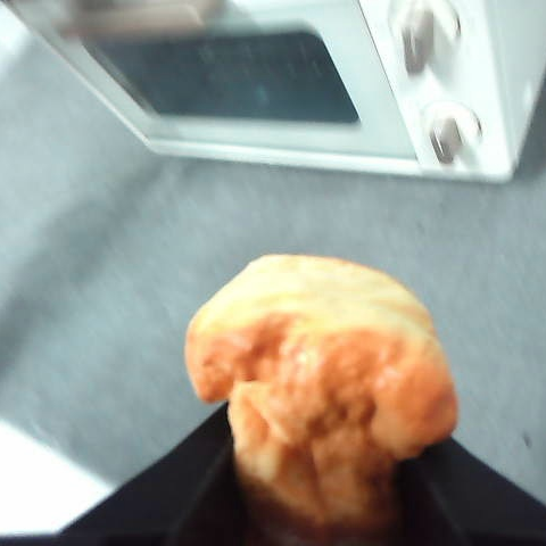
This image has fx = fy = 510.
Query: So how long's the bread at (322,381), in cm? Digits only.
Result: 5.3
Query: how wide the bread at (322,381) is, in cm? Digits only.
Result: 3.8
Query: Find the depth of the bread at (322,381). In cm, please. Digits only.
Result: 7.7
